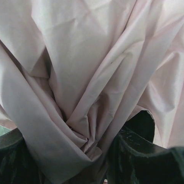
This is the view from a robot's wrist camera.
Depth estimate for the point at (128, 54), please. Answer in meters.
0.086 m
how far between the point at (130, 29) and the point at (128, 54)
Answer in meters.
0.013 m
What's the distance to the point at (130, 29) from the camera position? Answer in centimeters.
8.5 cm
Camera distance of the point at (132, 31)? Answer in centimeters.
8.6 cm
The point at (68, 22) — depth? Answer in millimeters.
79 mm
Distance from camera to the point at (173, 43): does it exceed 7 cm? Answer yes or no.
yes
